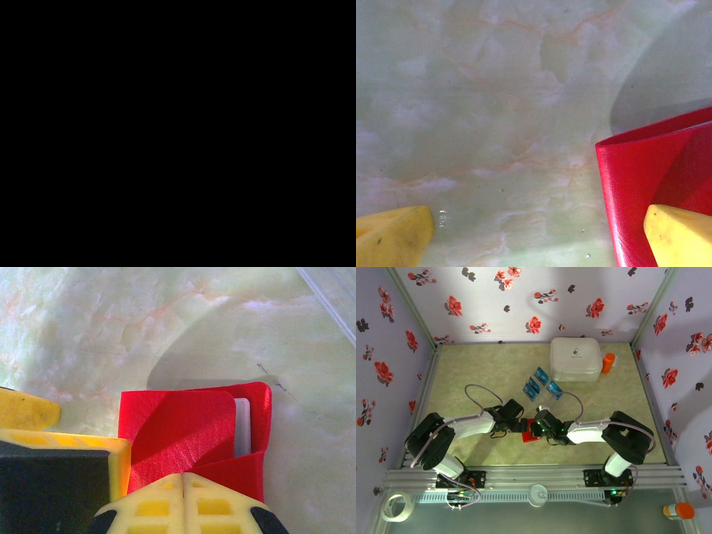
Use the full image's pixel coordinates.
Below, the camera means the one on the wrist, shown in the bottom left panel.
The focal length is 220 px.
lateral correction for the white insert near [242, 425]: right 23mm
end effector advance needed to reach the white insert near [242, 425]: 6mm
